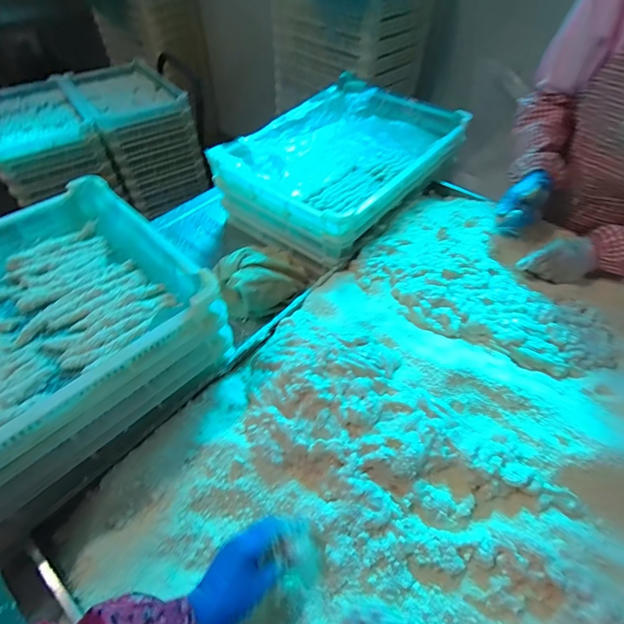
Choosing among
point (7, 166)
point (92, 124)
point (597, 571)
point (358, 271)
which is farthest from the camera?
point (92, 124)

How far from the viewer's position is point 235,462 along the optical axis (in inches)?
19.62

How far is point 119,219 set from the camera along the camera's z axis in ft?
1.948

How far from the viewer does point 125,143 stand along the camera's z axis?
63.70 inches

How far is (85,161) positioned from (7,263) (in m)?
1.360

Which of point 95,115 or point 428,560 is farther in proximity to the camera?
point 95,115

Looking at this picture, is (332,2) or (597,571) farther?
(332,2)

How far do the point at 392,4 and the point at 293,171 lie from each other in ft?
3.055

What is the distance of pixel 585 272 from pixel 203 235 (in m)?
0.852

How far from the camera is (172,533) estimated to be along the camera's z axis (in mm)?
452

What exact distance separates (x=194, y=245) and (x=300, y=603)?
2.474 ft

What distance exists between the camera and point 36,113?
62.92 inches

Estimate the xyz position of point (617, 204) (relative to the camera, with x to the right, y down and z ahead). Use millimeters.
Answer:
(629, -221, 738)

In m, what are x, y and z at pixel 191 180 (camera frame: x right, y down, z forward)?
(-0.649, -0.707, 1.923)

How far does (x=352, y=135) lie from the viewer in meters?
0.991

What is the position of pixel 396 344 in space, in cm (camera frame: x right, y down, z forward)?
(13.8, 5.2, 58.3)

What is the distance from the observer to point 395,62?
1.458 m

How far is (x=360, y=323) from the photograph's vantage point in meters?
0.608

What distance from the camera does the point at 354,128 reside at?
1018mm

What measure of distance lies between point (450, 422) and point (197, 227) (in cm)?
76.8

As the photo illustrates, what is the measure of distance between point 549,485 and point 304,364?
35.3cm

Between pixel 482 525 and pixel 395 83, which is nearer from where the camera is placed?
pixel 482 525

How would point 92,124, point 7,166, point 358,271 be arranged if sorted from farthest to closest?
point 92,124 → point 7,166 → point 358,271
